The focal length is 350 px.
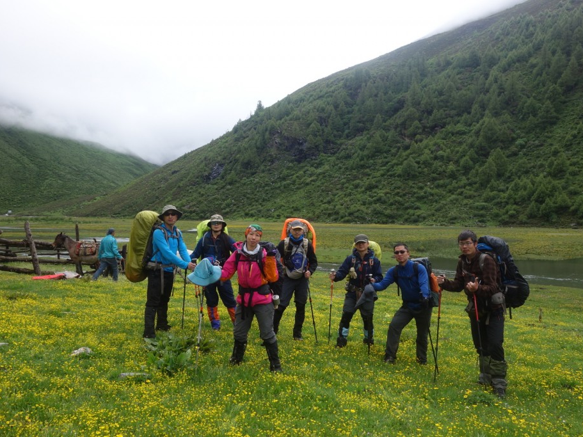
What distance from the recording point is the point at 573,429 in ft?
20.7

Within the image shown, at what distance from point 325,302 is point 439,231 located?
198ft

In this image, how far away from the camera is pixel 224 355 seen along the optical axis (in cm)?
848

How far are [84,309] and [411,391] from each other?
10733mm

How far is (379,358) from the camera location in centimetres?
965

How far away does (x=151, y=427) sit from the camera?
5.14 m

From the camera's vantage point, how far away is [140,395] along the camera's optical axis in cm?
618

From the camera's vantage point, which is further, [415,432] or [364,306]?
[364,306]

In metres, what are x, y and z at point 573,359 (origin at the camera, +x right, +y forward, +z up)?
(9.63, 11.58, -4.84)

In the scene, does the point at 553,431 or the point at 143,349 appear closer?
the point at 553,431

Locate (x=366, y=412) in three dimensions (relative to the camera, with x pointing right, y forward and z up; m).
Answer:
(1.34, 6.22, -3.47)

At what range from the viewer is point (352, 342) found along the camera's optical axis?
37.6 ft

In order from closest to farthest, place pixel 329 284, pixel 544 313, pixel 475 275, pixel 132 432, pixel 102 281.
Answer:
pixel 132 432 < pixel 475 275 < pixel 102 281 < pixel 544 313 < pixel 329 284

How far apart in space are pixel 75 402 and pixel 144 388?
1081 millimetres

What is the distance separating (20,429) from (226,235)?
6.30 metres

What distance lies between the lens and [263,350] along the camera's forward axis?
9.19m

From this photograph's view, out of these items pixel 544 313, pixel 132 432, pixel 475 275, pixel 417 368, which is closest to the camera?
pixel 132 432

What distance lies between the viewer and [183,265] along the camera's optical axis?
8792 millimetres

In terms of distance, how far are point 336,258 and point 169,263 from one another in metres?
37.8

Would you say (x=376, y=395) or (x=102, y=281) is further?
(x=102, y=281)

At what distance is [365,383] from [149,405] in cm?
435

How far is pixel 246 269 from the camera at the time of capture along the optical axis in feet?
25.2

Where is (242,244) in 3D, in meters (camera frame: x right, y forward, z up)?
(-1.11, 7.99, -0.59)
